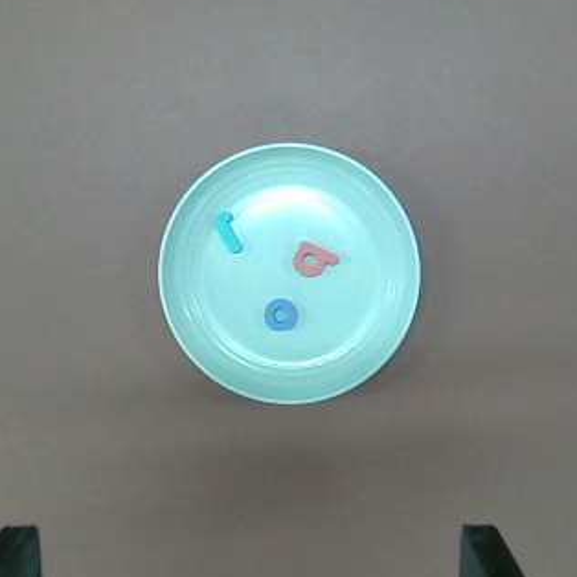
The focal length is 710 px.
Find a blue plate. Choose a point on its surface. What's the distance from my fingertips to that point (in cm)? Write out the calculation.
Where the fingertips would meet: pixel (253, 541), depth ≈ 16.4 cm
Blue plate: pixel (289, 250), depth ≈ 55.2 cm
Forward = object depth - fingertip depth = 55.2 - 16.4 = 38.8 cm
Right of the fingertips ≈ 0.4 cm
Down from the fingertips ≈ -7.9 cm
Distance = √(forward² + right² + down²) = √(38.8² + 0.4² + (-7.9)²) = 39.6 cm
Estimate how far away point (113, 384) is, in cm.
57.2
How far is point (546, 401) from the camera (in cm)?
56.4
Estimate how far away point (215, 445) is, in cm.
57.4
